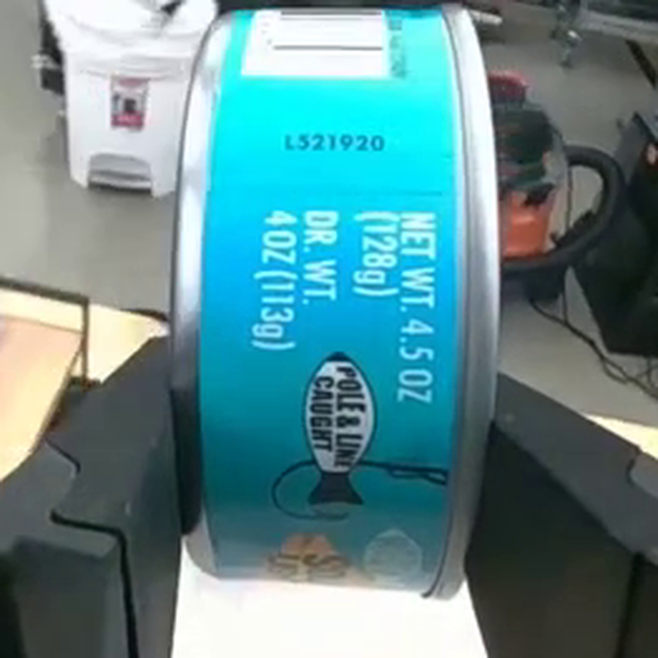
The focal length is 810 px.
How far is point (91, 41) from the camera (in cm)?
220.5
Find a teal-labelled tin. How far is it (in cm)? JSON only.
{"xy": [337, 182], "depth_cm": 8.6}
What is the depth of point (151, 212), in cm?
243.1
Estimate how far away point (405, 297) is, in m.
0.083
